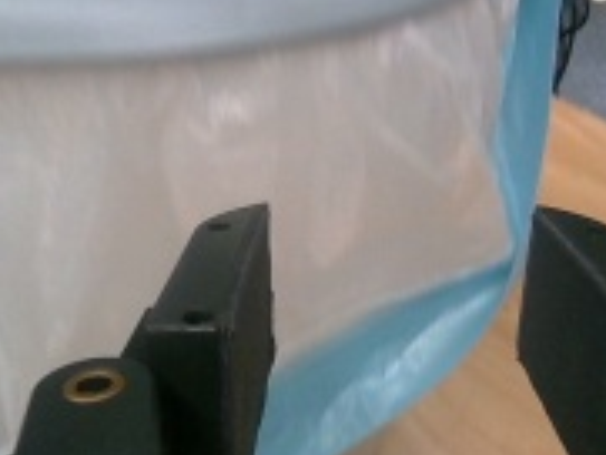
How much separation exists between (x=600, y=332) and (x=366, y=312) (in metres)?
0.08

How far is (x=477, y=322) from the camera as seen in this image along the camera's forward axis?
0.542 ft

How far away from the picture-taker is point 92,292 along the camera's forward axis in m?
0.14

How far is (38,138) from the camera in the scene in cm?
12.4

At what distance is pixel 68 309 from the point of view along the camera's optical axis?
0.454 feet

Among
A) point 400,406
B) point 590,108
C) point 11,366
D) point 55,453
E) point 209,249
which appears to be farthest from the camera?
point 590,108

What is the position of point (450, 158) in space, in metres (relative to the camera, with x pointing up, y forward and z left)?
(0.013, 0.138, -0.028)

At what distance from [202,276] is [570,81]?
1672mm

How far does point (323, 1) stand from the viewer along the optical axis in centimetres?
12.0

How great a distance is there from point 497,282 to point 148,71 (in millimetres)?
91

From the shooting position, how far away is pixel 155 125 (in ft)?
0.41

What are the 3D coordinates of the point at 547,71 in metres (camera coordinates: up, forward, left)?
(0.036, 0.166, -0.056)

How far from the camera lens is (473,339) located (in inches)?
6.46

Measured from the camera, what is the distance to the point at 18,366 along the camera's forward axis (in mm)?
142

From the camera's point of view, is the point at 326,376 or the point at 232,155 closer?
the point at 232,155

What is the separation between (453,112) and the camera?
13.6 centimetres

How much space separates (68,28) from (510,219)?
0.10 meters

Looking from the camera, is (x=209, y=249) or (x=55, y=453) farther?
(x=209, y=249)

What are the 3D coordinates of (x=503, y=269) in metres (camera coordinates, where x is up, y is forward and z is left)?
(-0.010, 0.164, -0.046)

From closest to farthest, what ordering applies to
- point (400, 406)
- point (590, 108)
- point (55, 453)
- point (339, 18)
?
1. point (55, 453)
2. point (339, 18)
3. point (400, 406)
4. point (590, 108)

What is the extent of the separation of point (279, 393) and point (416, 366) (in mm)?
32

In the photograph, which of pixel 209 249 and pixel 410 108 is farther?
pixel 410 108

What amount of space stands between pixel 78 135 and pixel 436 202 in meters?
0.07
